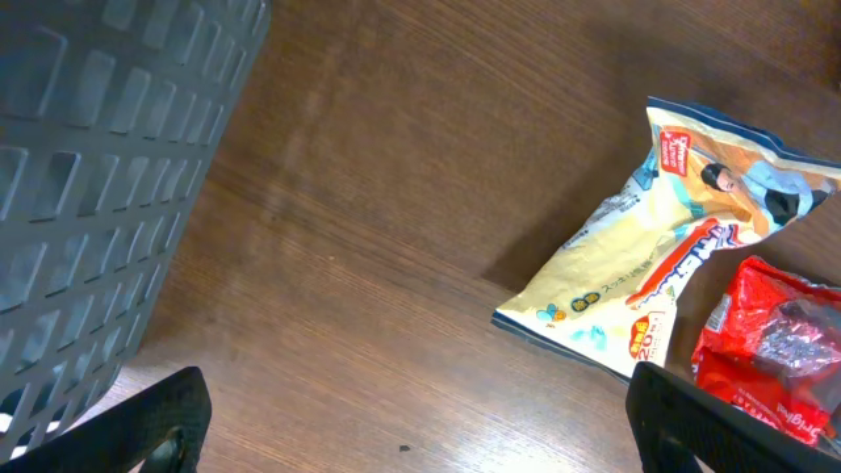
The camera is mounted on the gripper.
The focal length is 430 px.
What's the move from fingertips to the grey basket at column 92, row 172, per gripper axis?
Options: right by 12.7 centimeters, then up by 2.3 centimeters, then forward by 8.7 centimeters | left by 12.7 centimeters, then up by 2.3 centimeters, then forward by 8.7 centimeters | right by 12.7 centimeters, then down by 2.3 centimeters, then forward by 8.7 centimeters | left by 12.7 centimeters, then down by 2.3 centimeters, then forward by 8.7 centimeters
left by 12.7 centimeters, then up by 2.3 centimeters, then forward by 8.7 centimeters

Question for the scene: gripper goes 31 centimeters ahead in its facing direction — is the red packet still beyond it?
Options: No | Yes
No

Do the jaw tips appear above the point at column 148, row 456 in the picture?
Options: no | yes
yes

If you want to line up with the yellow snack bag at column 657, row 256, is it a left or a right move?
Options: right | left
right

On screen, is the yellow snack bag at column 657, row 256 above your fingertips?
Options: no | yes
yes

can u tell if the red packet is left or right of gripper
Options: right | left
right

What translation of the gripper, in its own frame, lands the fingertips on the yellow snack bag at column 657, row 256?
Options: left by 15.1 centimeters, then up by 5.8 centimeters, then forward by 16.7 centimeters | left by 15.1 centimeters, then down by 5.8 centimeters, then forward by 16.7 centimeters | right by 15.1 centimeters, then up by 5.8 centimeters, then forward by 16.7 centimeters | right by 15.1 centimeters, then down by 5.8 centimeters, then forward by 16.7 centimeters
right by 15.1 centimeters, then down by 5.8 centimeters, then forward by 16.7 centimeters

